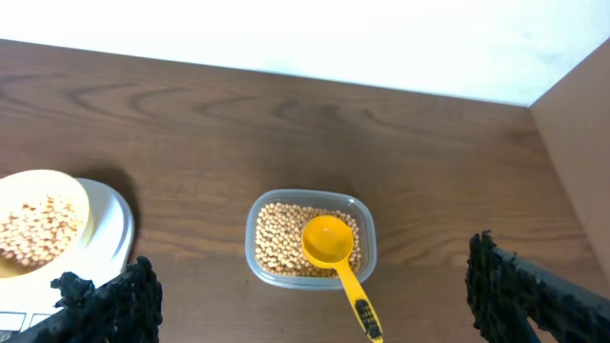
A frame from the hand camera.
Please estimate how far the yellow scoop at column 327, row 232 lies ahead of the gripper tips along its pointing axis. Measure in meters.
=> Approx. 0.254 m.
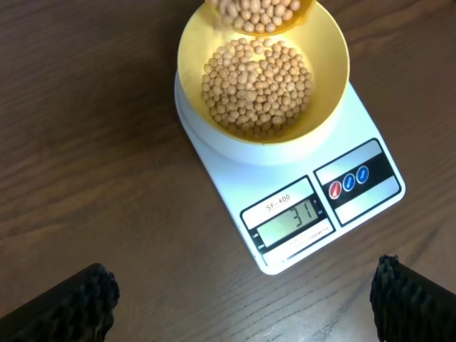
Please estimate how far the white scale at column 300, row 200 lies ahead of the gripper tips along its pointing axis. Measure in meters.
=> Approx. 0.155 m.
